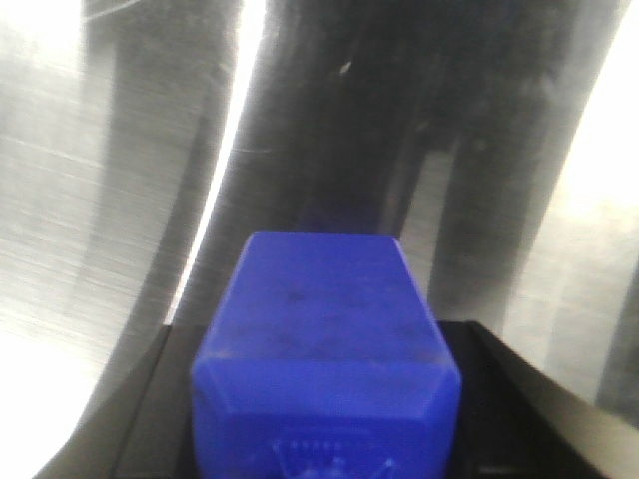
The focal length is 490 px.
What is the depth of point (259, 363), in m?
0.071
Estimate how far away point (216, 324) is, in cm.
8.1
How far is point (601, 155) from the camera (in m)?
0.170
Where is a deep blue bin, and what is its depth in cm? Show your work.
Location: (326, 374)
Opposite edges: (197, 355), (450, 355)
Span in the image = 450 - 197 = 253 px
Physical span ~ 3.7 cm
Depth = focal length * physical span / span in the image = 490 * 3.7 / 253 = 7.2 cm
